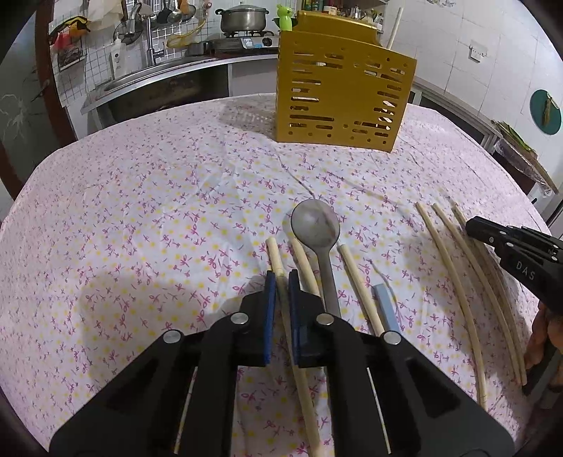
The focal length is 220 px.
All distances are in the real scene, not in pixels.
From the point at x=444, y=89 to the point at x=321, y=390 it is 198.6 cm.
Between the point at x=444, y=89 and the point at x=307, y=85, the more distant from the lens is the point at x=444, y=89.
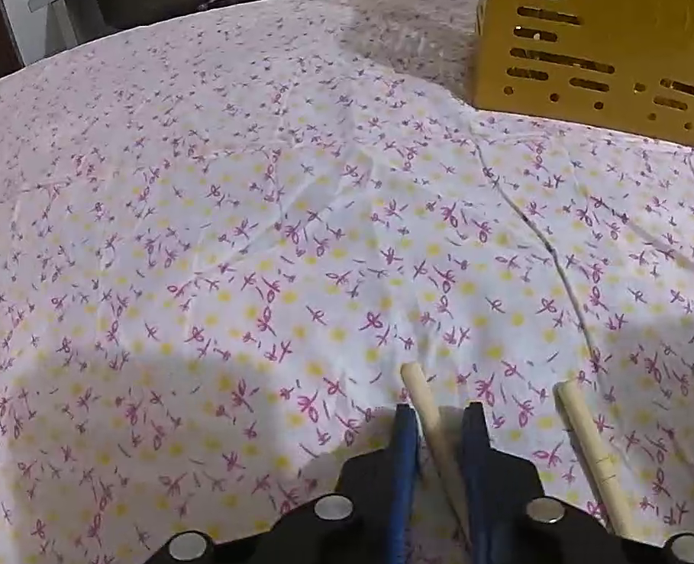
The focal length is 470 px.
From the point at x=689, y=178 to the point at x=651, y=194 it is 3.3 cm.
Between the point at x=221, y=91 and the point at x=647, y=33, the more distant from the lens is the point at x=221, y=91.
